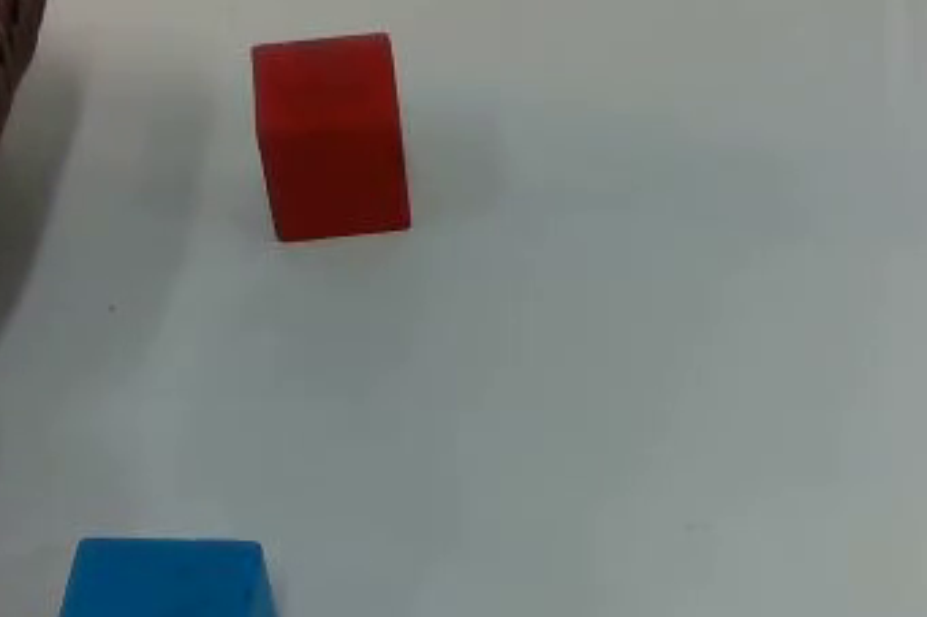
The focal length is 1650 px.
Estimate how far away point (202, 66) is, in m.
0.653
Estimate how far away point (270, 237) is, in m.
0.586
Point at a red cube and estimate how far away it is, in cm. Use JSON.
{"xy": [333, 134], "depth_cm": 55.0}
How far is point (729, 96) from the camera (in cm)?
63.0
